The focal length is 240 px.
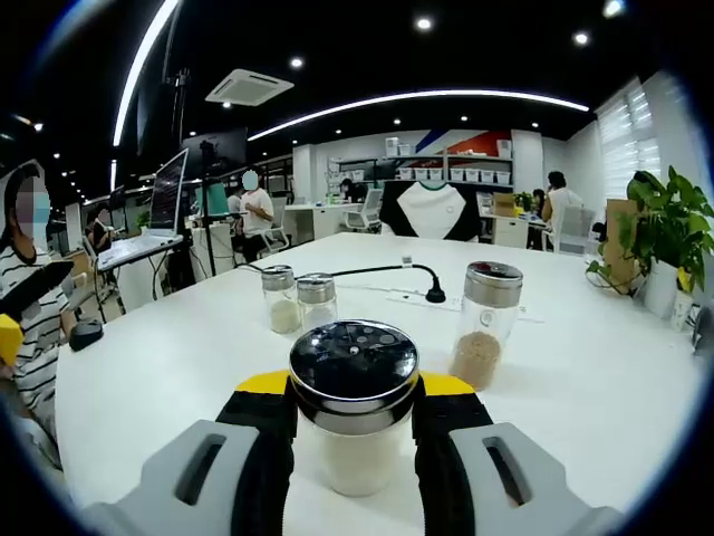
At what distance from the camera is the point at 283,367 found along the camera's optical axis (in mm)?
244

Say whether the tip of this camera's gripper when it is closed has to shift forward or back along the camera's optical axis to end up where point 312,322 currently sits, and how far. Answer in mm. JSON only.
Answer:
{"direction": "forward", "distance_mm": 136}

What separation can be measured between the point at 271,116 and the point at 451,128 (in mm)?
3759

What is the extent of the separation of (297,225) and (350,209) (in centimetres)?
100.0

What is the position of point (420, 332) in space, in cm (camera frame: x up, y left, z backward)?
(-8.9, -8.9, -30.8)

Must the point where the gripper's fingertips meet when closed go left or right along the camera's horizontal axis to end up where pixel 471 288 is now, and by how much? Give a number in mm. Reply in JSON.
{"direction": "right", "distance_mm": 87}

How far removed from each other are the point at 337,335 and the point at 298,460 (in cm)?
12.7

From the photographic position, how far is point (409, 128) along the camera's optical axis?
178.46 inches

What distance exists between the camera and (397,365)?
0.277 feet

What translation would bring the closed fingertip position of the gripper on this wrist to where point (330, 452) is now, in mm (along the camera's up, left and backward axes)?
(-90, 31, -14)

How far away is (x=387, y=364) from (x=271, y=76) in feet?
10.217

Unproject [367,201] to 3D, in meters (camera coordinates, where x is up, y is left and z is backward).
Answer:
(0.880, -0.161, -3.067)

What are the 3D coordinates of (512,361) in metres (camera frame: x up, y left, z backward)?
(-0.114, -0.190, -0.222)

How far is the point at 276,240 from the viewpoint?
2432 millimetres

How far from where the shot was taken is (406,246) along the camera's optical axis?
82.7 centimetres

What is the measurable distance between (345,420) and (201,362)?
0.263 metres

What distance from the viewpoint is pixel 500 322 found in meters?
0.170

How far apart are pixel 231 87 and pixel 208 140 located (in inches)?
53.00

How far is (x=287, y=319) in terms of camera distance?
30.8 cm

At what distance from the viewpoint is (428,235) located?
1.003 metres

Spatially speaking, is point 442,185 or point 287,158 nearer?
point 442,185

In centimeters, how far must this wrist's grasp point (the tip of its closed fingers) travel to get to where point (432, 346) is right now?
17.6

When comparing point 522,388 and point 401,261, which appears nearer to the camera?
point 522,388

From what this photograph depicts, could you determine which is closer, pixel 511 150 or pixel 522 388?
pixel 522 388

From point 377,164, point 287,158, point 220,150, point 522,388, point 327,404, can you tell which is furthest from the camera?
point 287,158

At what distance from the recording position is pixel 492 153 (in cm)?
382.6

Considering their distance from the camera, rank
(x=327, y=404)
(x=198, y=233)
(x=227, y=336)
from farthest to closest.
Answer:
(x=198, y=233), (x=227, y=336), (x=327, y=404)
